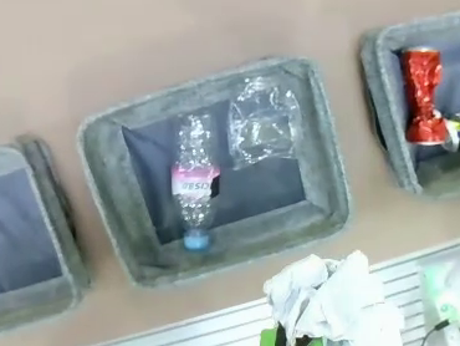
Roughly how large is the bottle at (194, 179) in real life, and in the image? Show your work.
Actual size ≈ 16.5 cm
Opposite edges: (186, 248), (202, 116)
Apparent size = √((202 - 186)² + (248 - 116)²) = 133 px
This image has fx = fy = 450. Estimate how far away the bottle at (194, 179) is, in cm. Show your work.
Depth = focal length × actual size / apparent size = 450 × 16.5 / 133 = 55.8 cm
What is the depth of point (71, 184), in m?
0.558
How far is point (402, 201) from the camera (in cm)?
62.0
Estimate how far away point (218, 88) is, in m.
0.534
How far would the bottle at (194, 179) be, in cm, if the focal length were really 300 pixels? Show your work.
Depth = focal length × actual size / apparent size = 300 × 16.5 / 133 = 37.2 cm
